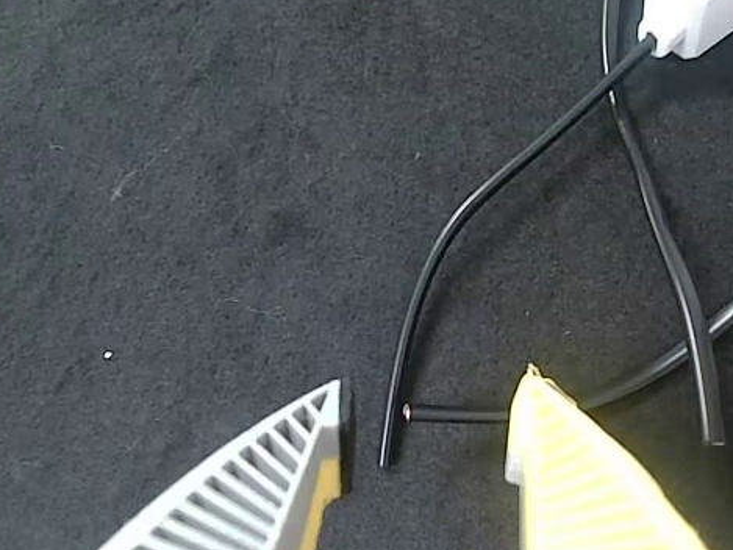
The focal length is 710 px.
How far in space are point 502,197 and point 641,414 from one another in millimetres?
65

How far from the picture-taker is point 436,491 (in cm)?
17.2

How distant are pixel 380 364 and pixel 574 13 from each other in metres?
0.112

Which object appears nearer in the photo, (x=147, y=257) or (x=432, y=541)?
(x=432, y=541)

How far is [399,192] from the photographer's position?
19.6 cm

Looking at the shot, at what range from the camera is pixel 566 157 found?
0.617 feet

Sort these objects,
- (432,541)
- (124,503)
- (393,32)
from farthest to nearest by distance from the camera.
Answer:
(393,32)
(124,503)
(432,541)

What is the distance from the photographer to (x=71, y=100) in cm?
23.1

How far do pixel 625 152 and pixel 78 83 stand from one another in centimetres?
16.9

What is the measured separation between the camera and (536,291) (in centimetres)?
18.0

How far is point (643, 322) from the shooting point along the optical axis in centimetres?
17.2

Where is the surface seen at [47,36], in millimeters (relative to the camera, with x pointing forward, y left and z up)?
(241, 106, 79)

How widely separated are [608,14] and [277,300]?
0.390ft

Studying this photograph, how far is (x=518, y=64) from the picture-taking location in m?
0.199

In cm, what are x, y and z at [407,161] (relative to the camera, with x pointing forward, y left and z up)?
(19.8, -1.1, 3.2)

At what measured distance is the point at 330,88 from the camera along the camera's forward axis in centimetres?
21.1

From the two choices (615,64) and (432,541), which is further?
(615,64)

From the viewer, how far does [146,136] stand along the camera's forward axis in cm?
22.1

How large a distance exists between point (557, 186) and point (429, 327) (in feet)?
0.165

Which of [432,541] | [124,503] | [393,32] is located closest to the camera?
[432,541]

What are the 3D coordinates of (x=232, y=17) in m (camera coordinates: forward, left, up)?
(0.226, 0.042, 0.081)

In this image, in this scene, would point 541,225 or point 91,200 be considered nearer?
point 541,225

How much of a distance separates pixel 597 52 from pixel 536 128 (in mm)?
28
